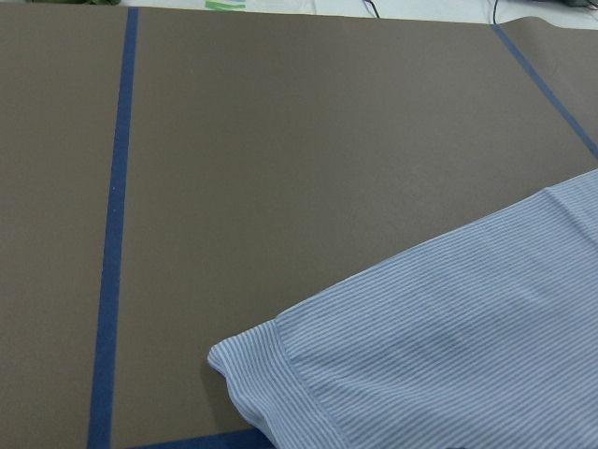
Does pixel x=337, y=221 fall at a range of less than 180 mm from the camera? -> No.
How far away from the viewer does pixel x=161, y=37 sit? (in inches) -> The depth is 15.2 in.
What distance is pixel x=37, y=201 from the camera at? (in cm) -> 26.5 cm from the camera.
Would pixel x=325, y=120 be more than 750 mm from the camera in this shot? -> No.
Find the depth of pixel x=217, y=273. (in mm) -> Depth: 255 mm.
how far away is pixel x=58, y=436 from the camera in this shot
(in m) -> Its depth is about 0.193 m.
